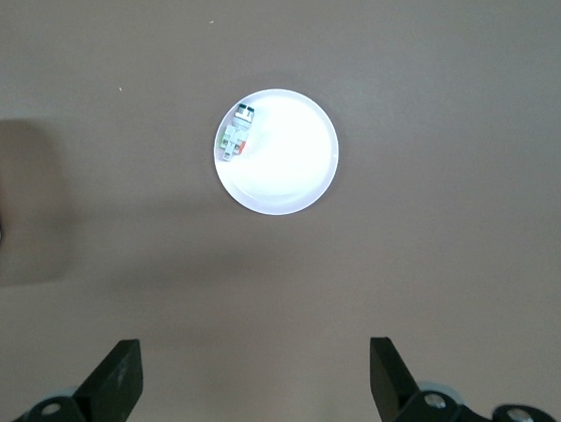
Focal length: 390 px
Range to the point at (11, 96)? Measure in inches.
It's 22.8 inches away.

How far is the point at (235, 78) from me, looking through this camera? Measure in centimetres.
57.5 centimetres from the camera.

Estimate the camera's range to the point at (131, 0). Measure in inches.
21.9 inches, roughly.

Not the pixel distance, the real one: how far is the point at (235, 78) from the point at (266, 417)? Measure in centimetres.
It's about 56.0 centimetres.

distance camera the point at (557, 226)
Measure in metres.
Maybe 0.611 metres.

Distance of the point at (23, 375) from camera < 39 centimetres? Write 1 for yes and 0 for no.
0

